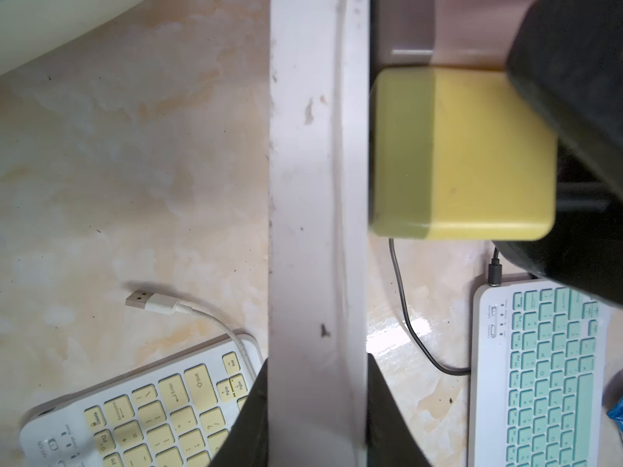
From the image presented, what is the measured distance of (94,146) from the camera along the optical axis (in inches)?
6.44

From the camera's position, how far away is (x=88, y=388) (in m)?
0.176

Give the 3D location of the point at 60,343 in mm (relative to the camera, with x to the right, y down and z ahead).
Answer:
(-160, 65, 170)

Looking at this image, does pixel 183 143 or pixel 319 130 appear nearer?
pixel 319 130

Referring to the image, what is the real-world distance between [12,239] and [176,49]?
149mm

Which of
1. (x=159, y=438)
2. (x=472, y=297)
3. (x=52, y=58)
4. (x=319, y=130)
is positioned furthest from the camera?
(x=472, y=297)

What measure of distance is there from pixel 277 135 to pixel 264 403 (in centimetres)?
6.6

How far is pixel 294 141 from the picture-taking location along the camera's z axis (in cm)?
6.0

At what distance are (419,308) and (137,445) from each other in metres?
0.226

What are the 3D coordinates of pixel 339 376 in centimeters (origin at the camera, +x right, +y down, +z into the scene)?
(0.7, 3.1, 6.2)

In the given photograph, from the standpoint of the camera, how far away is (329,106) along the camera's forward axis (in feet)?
0.194

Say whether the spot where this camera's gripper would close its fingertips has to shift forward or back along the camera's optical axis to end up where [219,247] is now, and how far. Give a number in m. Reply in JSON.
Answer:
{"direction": "forward", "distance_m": 0.087}

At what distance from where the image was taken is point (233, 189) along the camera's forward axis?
0.182 m

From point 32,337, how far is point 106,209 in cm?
8.6

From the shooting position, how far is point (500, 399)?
23.6 cm

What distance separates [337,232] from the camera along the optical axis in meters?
0.060

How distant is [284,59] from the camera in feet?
0.194

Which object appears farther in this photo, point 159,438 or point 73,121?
point 159,438

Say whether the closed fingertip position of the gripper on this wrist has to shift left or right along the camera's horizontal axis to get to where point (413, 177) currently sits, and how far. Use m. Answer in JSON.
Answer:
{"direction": "right", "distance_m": 0.023}

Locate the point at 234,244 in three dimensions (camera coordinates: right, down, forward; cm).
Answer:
(-5.4, 0.7, 18.6)

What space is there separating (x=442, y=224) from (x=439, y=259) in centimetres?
17.7

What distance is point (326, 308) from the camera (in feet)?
0.200

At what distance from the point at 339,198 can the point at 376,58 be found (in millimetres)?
34

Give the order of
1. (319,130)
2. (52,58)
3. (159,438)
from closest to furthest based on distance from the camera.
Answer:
1. (319,130)
2. (52,58)
3. (159,438)

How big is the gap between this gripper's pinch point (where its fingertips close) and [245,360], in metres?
0.112

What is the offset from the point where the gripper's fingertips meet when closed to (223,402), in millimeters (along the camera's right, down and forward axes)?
(-64, 66, 95)

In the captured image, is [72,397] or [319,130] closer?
[319,130]
